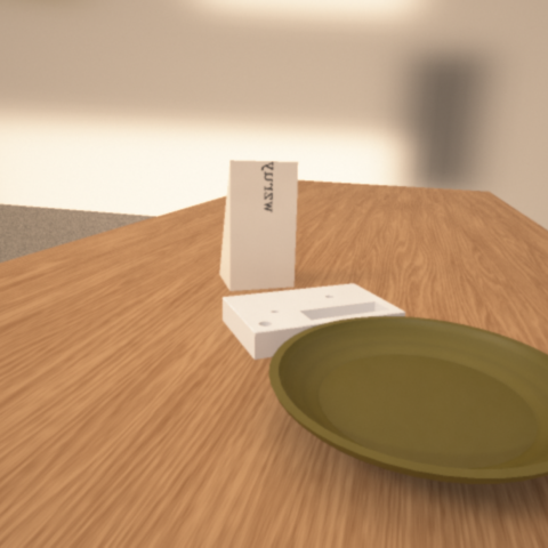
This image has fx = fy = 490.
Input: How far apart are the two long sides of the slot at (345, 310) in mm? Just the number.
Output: 16
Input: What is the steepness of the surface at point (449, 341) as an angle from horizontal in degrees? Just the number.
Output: 34
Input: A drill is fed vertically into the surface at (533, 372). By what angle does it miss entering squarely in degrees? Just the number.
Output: 36
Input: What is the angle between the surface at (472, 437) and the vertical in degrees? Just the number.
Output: 90
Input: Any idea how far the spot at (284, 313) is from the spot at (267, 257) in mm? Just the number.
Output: 97
